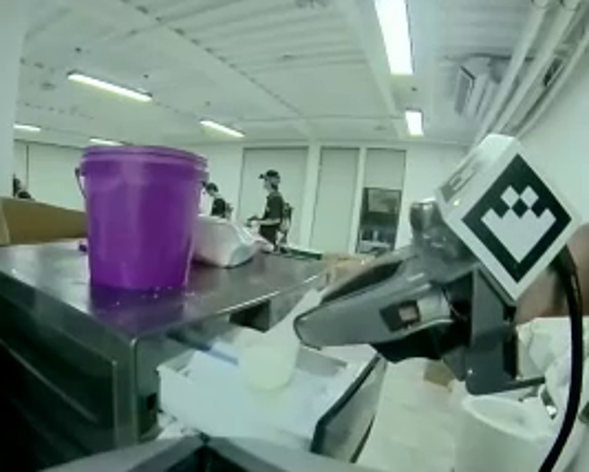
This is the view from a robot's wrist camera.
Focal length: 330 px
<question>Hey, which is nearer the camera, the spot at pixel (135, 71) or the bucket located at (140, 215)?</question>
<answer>The bucket located at (140, 215)</answer>
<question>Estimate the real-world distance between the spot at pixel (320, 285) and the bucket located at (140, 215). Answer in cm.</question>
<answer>36.9 centimetres</answer>
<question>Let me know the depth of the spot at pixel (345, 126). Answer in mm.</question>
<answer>4904 millimetres</answer>
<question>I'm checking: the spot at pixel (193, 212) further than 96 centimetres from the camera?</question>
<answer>No</answer>
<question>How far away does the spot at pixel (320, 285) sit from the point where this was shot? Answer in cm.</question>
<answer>61.7 centimetres</answer>
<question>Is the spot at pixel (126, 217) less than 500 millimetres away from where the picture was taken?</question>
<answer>Yes</answer>
